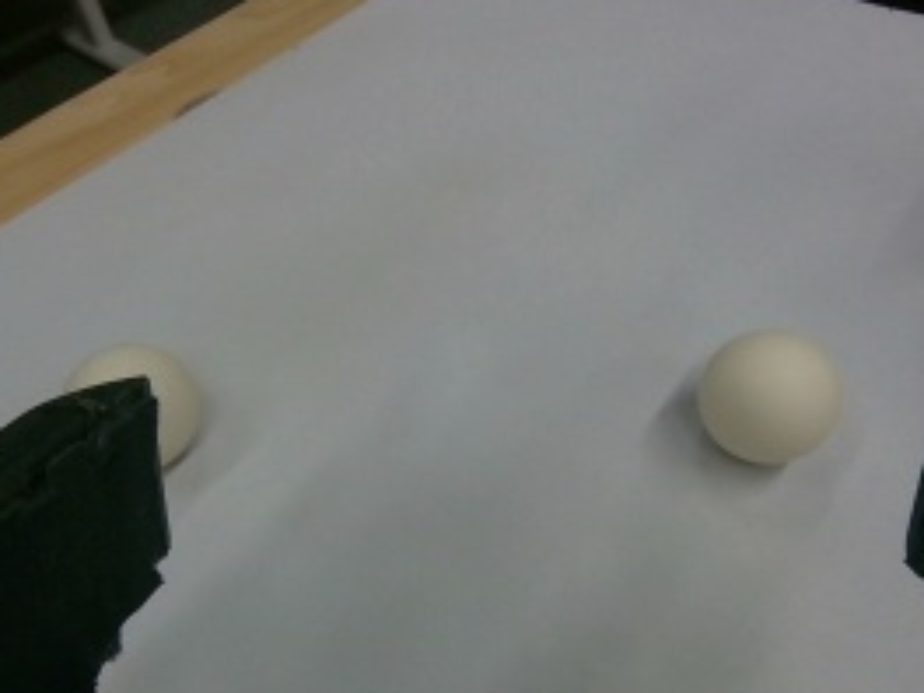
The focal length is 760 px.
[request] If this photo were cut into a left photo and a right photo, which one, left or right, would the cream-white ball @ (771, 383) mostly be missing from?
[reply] Left
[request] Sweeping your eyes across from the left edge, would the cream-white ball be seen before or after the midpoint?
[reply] After
